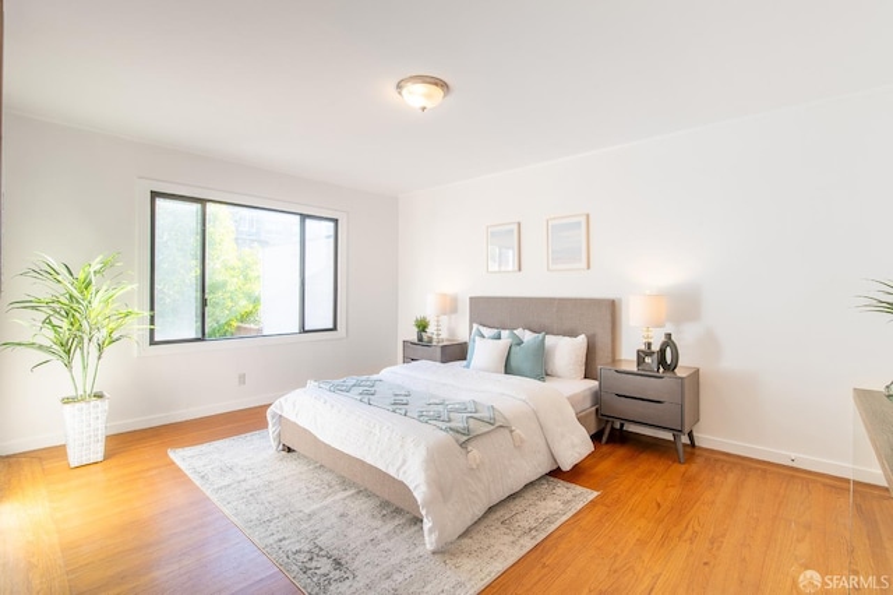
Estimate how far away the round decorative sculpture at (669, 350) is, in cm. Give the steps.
Edge pixels: (667, 332), (669, 372)
Actual span ≈ 31.4 cm
Apparent span = √((669 − 667)² + (372 − 332)²) = 40 px
Focal length ≈ 440 px
Distance = focal length × actual span ÷ apparent span = 440 × 31.4 ÷ 40 = 345.4 cm
